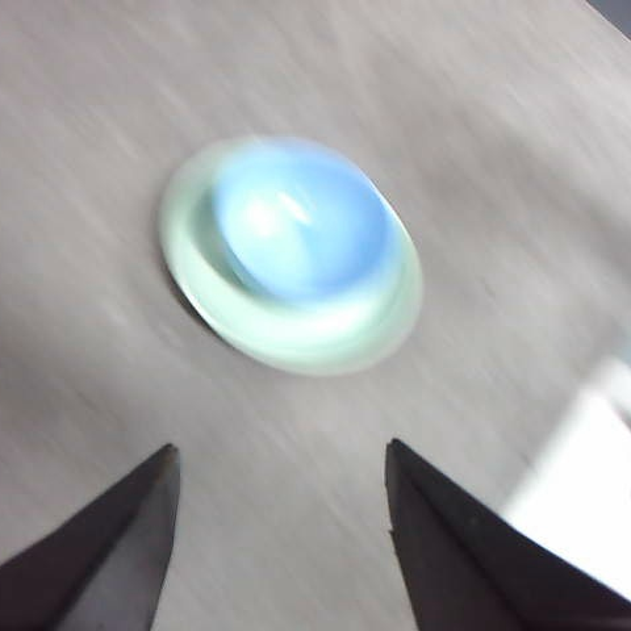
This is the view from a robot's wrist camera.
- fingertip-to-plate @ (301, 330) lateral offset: Right by 1.2 cm
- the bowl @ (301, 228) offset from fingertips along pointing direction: 38.2 cm
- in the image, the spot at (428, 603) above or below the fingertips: Below
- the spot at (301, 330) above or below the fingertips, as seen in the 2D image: Above
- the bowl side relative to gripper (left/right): Right
